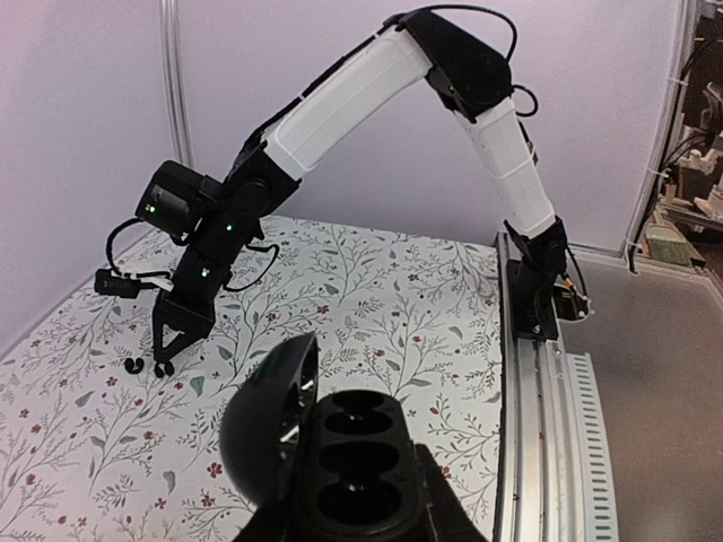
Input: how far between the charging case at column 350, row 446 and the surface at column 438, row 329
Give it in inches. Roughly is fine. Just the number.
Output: 18
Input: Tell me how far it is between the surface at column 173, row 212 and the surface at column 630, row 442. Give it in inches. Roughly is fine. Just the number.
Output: 23
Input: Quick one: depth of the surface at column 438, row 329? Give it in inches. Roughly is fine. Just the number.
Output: 20
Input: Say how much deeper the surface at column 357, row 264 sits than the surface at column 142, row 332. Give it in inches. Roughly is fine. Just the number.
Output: 6
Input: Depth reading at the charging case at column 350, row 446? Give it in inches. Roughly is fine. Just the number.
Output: 3
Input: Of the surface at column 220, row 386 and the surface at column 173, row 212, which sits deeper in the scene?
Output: surface at column 220, row 386
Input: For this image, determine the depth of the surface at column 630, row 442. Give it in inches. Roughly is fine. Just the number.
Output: 13
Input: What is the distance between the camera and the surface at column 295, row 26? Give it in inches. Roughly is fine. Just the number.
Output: 25
